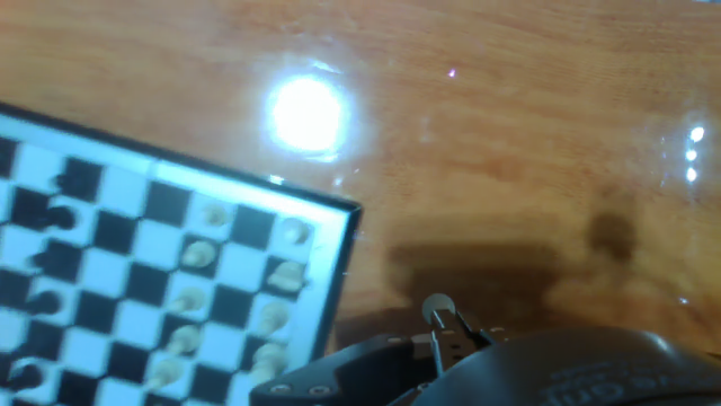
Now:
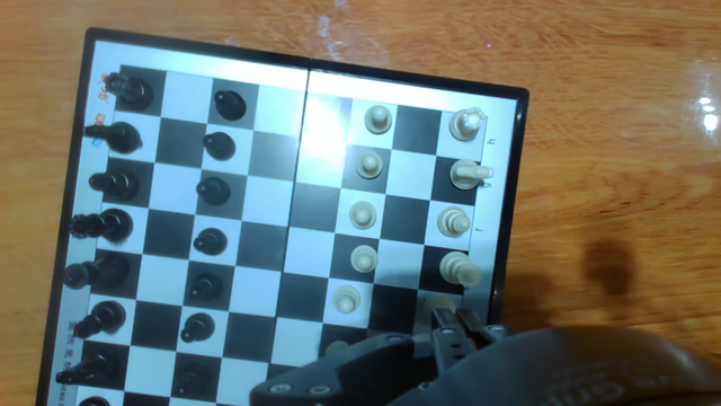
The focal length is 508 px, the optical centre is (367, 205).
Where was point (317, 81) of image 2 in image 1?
[163, 171]
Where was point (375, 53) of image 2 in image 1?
[231, 145]
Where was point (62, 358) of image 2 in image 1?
out of view
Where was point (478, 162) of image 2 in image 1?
[304, 265]
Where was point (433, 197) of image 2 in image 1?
[259, 290]
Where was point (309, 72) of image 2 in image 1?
[157, 162]
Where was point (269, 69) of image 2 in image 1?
[121, 153]
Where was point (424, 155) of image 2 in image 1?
[255, 251]
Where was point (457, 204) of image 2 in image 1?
[281, 300]
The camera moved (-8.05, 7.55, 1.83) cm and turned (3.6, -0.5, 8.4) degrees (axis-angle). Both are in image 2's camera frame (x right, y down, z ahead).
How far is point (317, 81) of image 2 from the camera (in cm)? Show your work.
In image 1: (163, 171)
Lens distortion: small
Without the rotation = (163, 171) rotated by (-3.6, 0.5, -8.4) degrees = (168, 233)
Parallax in y = 233 - 81 = 152 px
Pixels from centre = 233 - 205 = 28 px
Depth = (focal length · move down - pixels from centre · move ahead) / parallax = (508 · 7.55 - 28 · 1.83) / 152 = (3835.4 - 51.24) / 152 = 3784.16 / 152 = 24.9 cm
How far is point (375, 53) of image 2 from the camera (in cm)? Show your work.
In image 1: (231, 145)
Lens distortion: small
Without the rotation = (231, 145) rotated by (-3.6, 0.5, -8.4) degrees = (231, 197)
Parallax in x = 231 - 375 = -144 px
Pixels from centre = 231 - 367 = -136 px
Depth = (focal length · move right - pixels from centre · move ahead) / parallax = (508 · (-8.05) - (-136) · 1.83) / (-144) = (-4089.4 - (-248.88)) / (-144) = -3840.52 / (-144) = 26.7 cm
